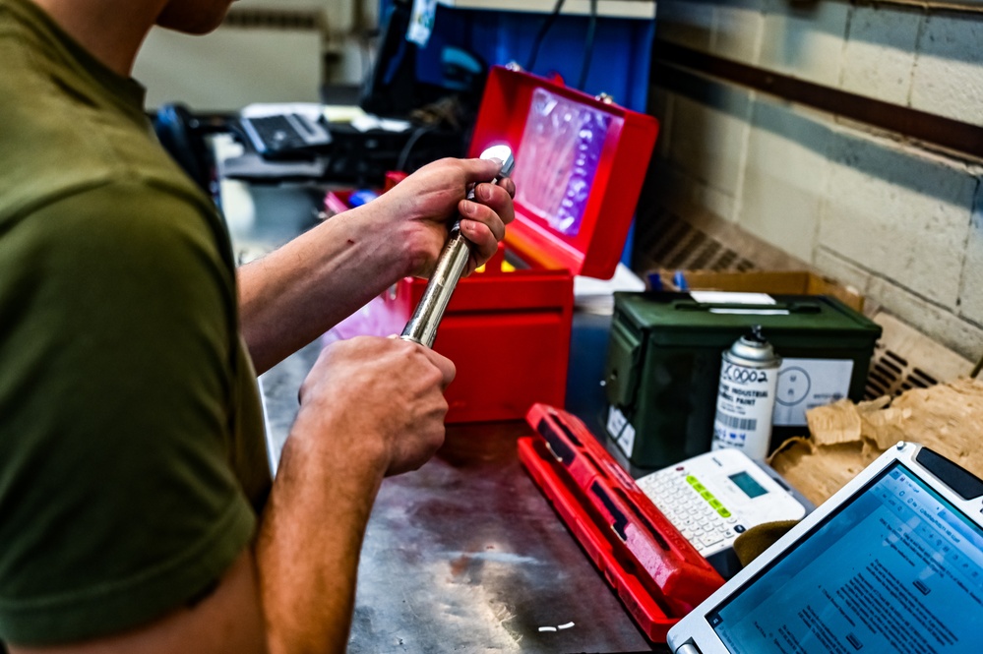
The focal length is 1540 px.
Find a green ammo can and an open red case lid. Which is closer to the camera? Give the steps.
Green ammo can: at (695, 350), depth ≈ 195.5 cm
Open red case lid: at (567, 168), depth ≈ 239.7 cm
Comparison: 195.5 < 239.7
Closer: green ammo can
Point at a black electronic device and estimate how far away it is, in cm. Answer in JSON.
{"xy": [285, 136], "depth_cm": 310.1}
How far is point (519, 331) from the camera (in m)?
2.097
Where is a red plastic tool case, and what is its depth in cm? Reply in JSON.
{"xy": [536, 294], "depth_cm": 209.8}
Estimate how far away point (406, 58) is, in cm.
324.0
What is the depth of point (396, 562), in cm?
180.4
